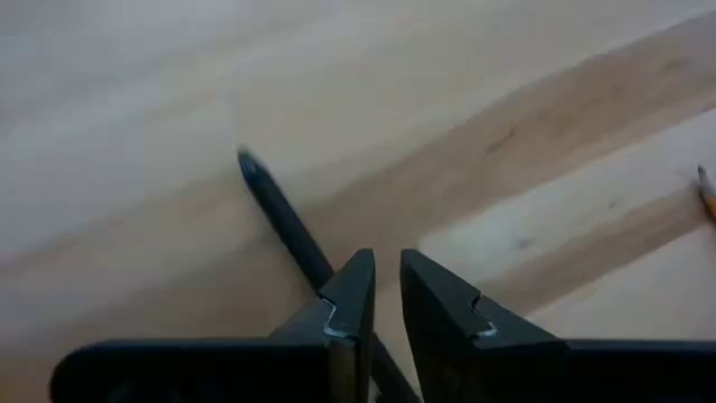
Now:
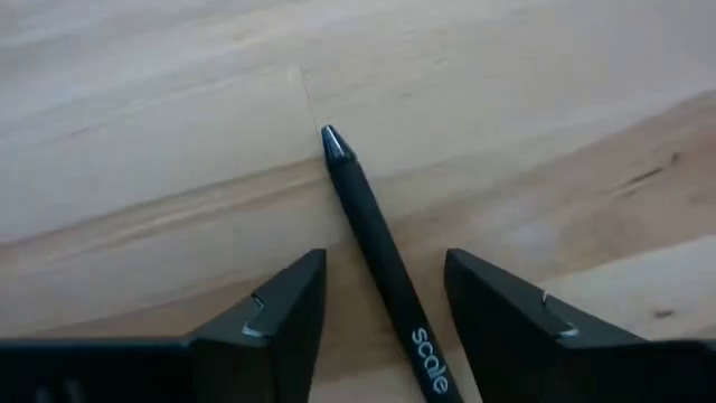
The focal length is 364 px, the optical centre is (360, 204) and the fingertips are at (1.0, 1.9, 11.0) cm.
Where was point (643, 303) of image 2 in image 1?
[511, 238]
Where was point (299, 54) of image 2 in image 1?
[224, 85]
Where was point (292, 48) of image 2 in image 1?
[219, 81]
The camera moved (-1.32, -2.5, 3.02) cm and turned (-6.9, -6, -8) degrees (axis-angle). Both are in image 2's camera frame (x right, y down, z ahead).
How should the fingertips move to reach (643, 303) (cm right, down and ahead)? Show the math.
Match in image 1: (511, 238)
Lens distortion: small
Corrected for the turn = (511, 238) rotated by (6.9, 6, 8) degrees = (553, 219)
Parallax in x = 553 − 643 = -90 px
Pixels from centre = 553 − 360 = 193 px
Depth = (focal length × move right − pixels from centre × move ahead) / parallax = (364 × (-1.32) − 193 × 3.02) / (-90) = (-480.48 − 582.86) / (-90) = -1063.34 / (-90) = 11.8 cm
Right of the camera ≈ 9.3 cm
Down from the camera ≈ 3.3 cm
Offset = (right, down, depth) − fingertips = (9.3, 3.3, 11.8) − (1.0, 1.9, 11.0) = (8.3, 1.4, 0.8) cm
Between the fingers? no
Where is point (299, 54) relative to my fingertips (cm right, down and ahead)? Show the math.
Match in image 1: (224, 85)
Lens distortion: small
Corrected for the turn = (224, 85) rotated by (6.9, 6, 8) degrees = (281, 23)
Parallax in y = 23 − 54 = -31 px
Pixels from centre = 23 − 204 = -181 px
Depth = (focal length × move down − pixels from centre × move ahead) / parallax = (364 × (-2.5) − (-181) × 3.02) / (-31) = (-910 − (-546.62)) / (-31) = -363.38 / (-31) = 11.7 cm
Right of the camera = (x − centre x) × depth / focal length = (299 − 360) × 11.7 / 364 = -2.0 cm
Down from the camera = (y − centre y) × depth / focal length = (54 − 204) × 11.7 / 364 = -4.8 cm
Offset = (right, down, depth) − fingertips = (-2.0, -4.8, 11.7) − (1.0, 1.9, 11.0) = (-3.0, -6.7, 0.7) cm
Between the fingers? no
